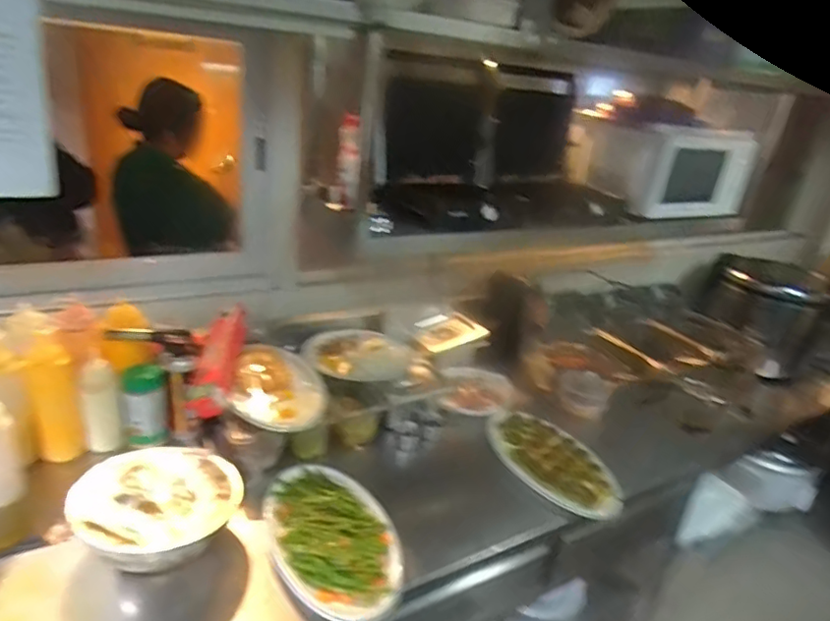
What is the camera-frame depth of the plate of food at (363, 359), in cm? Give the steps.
Opposite edges: (300, 352), (411, 359)
Real size parallel to the image plane ≈ 26.5 cm
Size in pixels = √((411 − 300)² + (359 − 352)²) = 111 px
Focal length ≈ 560 px
Distance = focal length × real size / size in pixels = 560 × 26.5 / 111 = 133.7 cm
